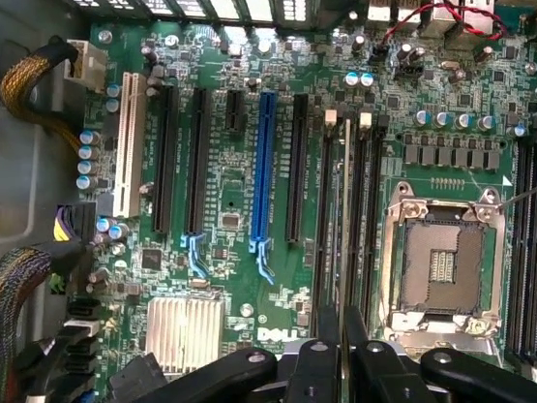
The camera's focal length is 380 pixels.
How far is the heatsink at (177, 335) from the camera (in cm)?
23.1
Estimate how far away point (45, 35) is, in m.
0.211
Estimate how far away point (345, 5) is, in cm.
23.5
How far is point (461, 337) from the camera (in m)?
0.235
